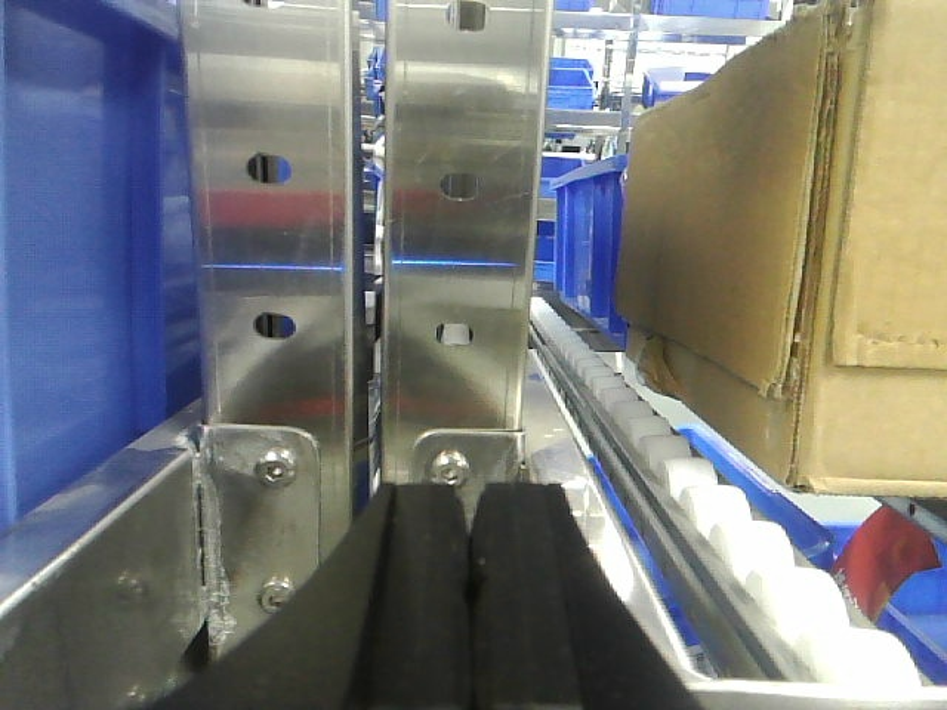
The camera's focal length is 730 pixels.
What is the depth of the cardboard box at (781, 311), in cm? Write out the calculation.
True size ≈ 18.1 cm
Opposite edges: (781, 30), (781, 479)
Size in the image = 479 - 30 = 449 px
Distance = focal length × true size / size in the image = 730 × 18.1 / 449 = 29.4 cm
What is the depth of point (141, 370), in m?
0.264
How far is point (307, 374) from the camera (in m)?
0.234
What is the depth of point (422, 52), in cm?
21.0
